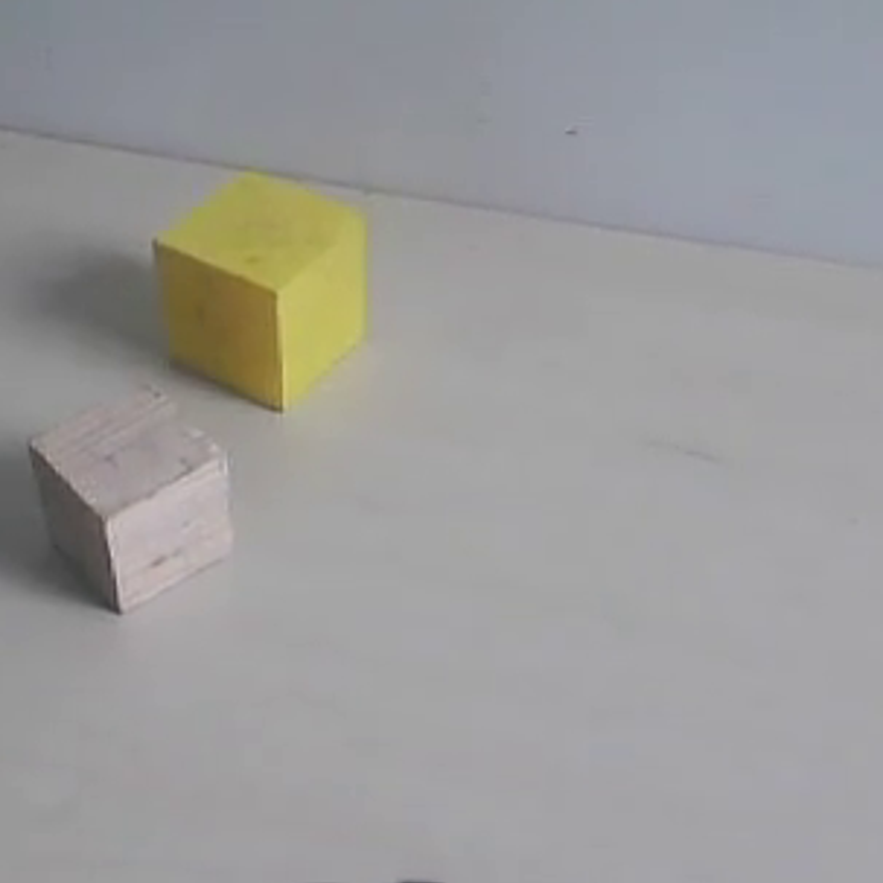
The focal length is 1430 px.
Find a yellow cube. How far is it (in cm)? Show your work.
Location: (260, 269)
Endpoints: (260, 176), (260, 400)
Apparent size = 400 − 176 = 224 px
Actual size ≈ 9.0 cm
Depth = focal length × actual size / apparent size = 1430 × 9.0 / 224 = 57.5 cm
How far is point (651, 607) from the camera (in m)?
0.508
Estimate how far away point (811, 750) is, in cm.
46.7
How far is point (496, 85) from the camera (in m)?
0.627
